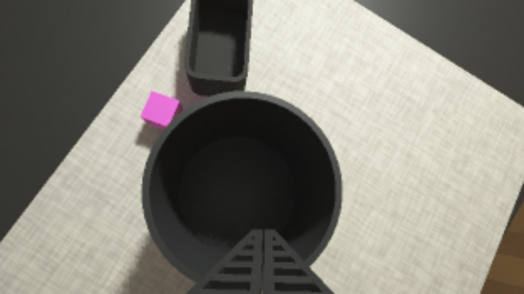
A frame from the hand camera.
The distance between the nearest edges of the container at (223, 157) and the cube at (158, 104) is 2.6 cm.
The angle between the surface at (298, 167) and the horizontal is 89 degrees.
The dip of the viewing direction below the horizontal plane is 78 degrees.
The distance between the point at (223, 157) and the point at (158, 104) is 7.4 cm.
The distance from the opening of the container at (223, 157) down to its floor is 10.9 cm.
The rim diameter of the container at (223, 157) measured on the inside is 10.8 cm.
